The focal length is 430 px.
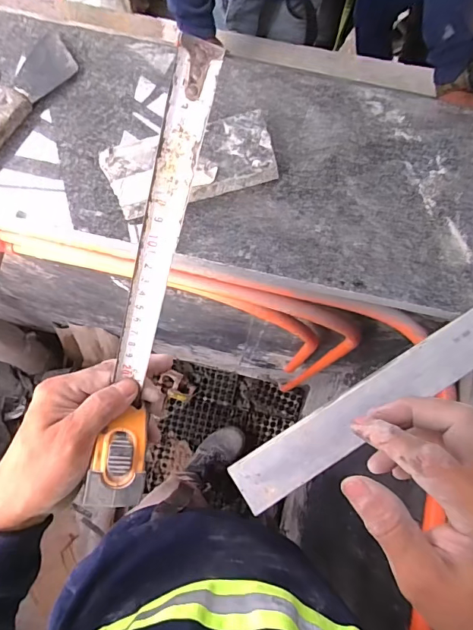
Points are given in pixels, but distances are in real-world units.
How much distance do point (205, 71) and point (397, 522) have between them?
243mm

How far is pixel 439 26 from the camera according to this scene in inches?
30.72

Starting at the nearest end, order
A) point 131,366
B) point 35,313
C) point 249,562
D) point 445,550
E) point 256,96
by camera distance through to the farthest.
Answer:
point 445,550
point 131,366
point 249,562
point 256,96
point 35,313

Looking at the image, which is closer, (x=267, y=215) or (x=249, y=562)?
(x=249, y=562)

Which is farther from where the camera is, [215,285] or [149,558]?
[215,285]

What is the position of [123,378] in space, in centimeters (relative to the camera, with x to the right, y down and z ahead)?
(-8.2, 4.7, 30.7)

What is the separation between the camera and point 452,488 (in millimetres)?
204

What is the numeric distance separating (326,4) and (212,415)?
1.274 meters

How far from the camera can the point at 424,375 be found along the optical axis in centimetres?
33.7

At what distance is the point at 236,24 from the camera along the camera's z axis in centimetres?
98.2

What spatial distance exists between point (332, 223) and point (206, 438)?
3.775ft

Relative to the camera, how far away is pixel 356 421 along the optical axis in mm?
242

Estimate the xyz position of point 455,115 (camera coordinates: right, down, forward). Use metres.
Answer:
(0.207, -0.188, 0.434)

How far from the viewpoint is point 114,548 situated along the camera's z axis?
0.440 meters

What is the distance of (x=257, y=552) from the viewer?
370mm

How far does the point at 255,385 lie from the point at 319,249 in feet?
3.629

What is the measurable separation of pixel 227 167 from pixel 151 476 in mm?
1235

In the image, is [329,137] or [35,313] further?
[35,313]

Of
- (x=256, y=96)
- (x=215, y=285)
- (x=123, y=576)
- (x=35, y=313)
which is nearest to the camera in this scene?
(x=123, y=576)

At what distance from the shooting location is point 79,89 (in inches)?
16.73

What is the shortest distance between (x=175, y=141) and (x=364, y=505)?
21.7 cm

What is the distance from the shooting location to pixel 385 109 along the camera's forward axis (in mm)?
429

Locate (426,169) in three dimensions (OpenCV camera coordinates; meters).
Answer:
(0.175, -0.133, 0.417)
